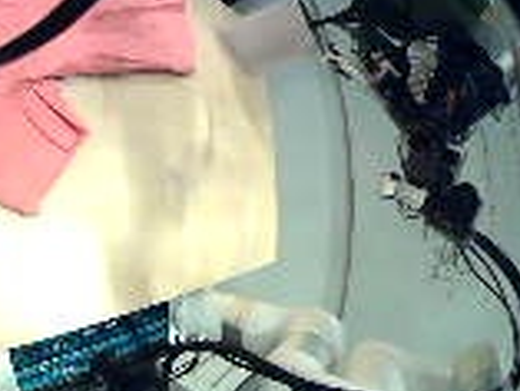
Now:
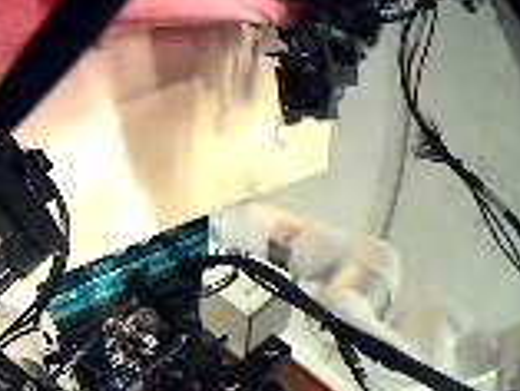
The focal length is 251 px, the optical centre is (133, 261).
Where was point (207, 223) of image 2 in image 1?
[167, 310]
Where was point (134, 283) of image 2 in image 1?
[99, 365]
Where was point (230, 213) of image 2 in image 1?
[187, 301]
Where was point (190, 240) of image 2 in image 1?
[151, 325]
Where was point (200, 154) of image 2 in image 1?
[159, 249]
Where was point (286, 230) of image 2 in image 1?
[237, 312]
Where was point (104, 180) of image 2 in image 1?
[79, 264]
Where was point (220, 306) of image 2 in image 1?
out of view
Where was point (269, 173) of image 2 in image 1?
[221, 266]
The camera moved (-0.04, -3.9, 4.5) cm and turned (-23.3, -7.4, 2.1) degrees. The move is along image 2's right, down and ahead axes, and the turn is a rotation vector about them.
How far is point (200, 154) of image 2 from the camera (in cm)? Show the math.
In image 1: (159, 249)
Lens distortion: too large to triangulate
Estimated depth ≈ 33.1 cm
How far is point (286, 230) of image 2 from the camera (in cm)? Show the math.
In image 1: (237, 312)
Lens distortion: too large to triangulate
Estimated depth ≈ 35.3 cm
